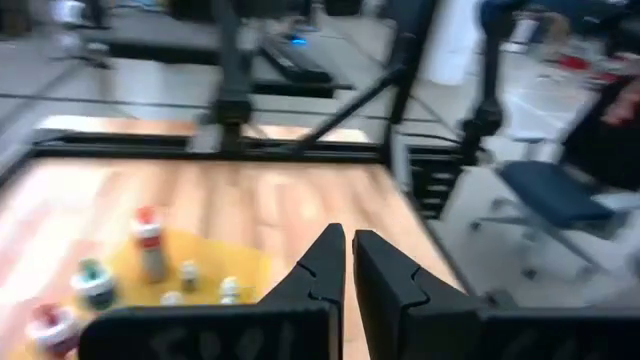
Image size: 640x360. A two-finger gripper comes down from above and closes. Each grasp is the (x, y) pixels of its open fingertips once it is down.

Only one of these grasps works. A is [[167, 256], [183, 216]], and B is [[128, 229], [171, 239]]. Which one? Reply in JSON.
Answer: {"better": "B", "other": "misses"}

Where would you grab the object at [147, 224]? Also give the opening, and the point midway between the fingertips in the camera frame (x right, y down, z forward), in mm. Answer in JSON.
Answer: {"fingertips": [[130, 233], [167, 237]], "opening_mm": 44, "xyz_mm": [-215, 65, 399]}

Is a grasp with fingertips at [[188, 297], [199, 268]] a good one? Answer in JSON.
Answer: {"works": true}

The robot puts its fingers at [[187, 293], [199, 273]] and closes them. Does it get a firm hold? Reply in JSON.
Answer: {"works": true}

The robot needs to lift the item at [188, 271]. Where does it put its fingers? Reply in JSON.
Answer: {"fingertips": [[186, 292], [198, 274]]}

